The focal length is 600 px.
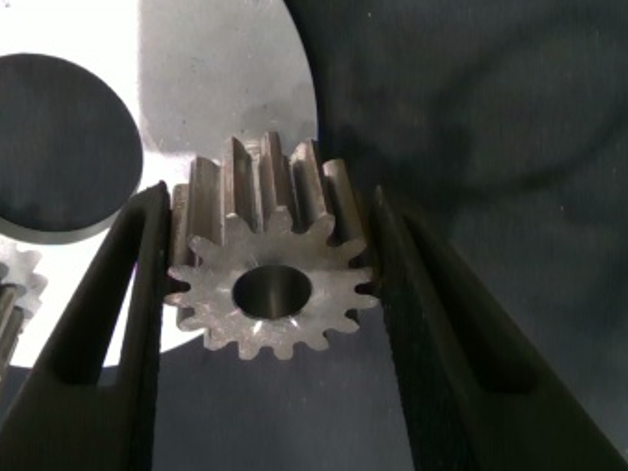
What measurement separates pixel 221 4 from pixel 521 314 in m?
0.136

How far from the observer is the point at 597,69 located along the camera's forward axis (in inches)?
6.59

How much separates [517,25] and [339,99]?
4.7 centimetres

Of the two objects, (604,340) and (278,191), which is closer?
(278,191)

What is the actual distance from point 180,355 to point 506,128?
4.59 inches

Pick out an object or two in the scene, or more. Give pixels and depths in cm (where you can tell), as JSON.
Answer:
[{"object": "white round plate", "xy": [202, 21], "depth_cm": 13.3}, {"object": "smaller gear", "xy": [271, 271]}]

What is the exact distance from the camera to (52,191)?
0.150m

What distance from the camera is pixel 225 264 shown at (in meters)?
0.109

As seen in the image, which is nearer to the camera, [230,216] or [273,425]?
[230,216]

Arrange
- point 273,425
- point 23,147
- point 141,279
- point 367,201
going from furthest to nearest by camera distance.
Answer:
point 273,425 → point 367,201 → point 23,147 → point 141,279

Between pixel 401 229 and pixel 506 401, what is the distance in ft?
0.129

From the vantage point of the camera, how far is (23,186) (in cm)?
14.8

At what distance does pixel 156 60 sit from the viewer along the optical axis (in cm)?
13.5

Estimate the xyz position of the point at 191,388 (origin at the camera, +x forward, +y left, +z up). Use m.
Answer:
(0.197, 0.041, -0.051)

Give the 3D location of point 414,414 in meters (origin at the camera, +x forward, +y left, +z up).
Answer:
(0.099, -0.015, -0.028)

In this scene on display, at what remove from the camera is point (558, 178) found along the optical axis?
0.182m

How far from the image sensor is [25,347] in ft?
0.548

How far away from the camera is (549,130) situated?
0.174m
